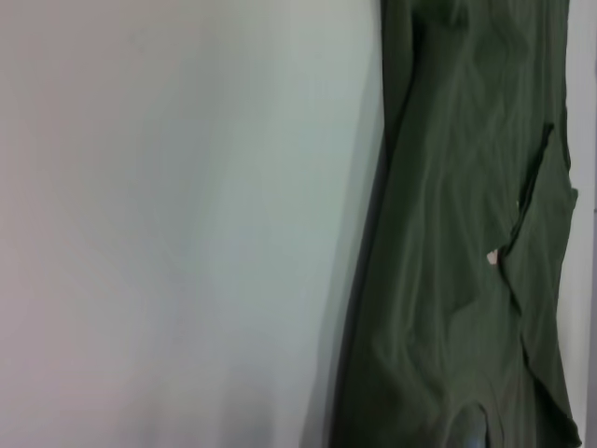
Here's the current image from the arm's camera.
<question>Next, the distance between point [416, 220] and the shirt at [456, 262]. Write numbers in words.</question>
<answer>Seven centimetres.</answer>
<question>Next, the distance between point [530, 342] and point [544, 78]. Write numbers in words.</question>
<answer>Twenty-two centimetres.</answer>
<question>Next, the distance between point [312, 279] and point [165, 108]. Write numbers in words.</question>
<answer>Eight centimetres.</answer>
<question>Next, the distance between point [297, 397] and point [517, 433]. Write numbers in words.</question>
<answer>Thirty-one centimetres.</answer>
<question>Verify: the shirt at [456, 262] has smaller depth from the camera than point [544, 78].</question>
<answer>Yes.</answer>
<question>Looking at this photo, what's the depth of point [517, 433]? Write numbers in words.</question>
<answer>Forty-three centimetres.</answer>
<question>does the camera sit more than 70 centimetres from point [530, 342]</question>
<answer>No.</answer>
